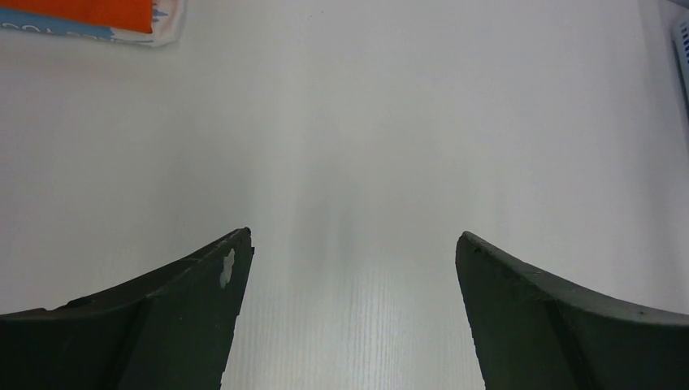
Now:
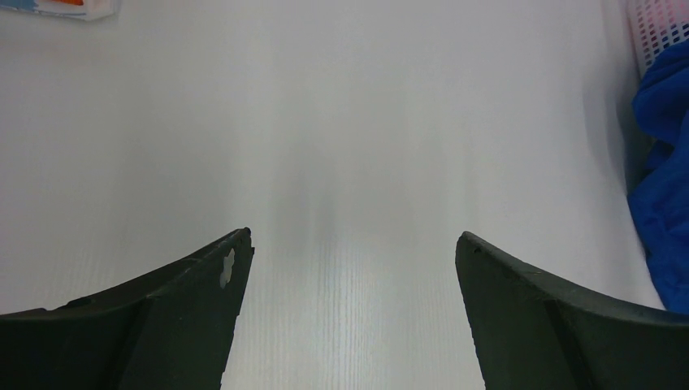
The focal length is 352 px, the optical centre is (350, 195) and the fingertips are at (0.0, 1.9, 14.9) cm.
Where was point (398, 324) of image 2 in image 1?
[428, 342]
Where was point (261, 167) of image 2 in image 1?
[287, 178]
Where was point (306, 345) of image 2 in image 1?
[336, 359]
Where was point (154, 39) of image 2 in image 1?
[208, 61]
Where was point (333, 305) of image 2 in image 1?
[364, 319]
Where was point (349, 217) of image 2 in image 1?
[376, 230]
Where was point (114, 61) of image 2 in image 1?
[173, 82]
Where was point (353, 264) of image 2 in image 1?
[381, 278]
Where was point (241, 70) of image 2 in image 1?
[279, 85]
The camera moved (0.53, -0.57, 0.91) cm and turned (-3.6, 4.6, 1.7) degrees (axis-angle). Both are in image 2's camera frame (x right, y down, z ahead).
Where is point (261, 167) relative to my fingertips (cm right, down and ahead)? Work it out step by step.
Same point in image 1: (287, 178)
Lens distortion: small
Corrected for the turn = (287, 178) rotated by (3.6, -4.6, -1.7) degrees = (256, 158)
Parallax in y = 158 - 167 = -9 px, too small to triangulate
Estimated depth ≈ 29.7 cm
Right of the camera = (x - centre x) * depth / focal length = (261 - 350) * 29.7 / 352 = -7.5 cm
Down from the camera = (y - centre y) * depth / focal length = (167 - 195) * 29.7 / 352 = -2.4 cm
From the fingertips = (right, down, depth) - fingertips = (-7.5, -2.4, 29.7) - (0.0, 1.9, 14.9) = (-7.5, -4.3, 14.8) cm
Between the fingers? no
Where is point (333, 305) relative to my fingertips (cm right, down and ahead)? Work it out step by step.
Same point in image 1: (364, 319)
Lens distortion: small
Corrected for the turn = (364, 319) rotated by (3.6, -4.6, -1.7) degrees = (339, 295)
Parallax in y = 295 - 305 = -10 px
Pixels from centre = 295 - 195 = 100 px
Depth = (focal length * move down - pixels from centre * move ahead) / parallax = (352 * (-0.57) - 100 * 0.91) / (-10) = (-200.64 - 91) / (-10) = -291.64 / (-10) = 29.2 cm
Right of the camera = (x - centre x) * depth / focal length = (333 - 350) * 29.2 / 352 = -1.4 cm
Down from the camera = (y - centre y) * depth / focal length = (305 - 195) * 29.2 / 352 = 9.1 cm
From the fingertips = (right, down, depth) - fingertips = (-1.4, 9.1, 29.2) - (0.0, 1.9, 14.9) = (-1.4, 7.2, 14.3) cm
Between the fingers? no
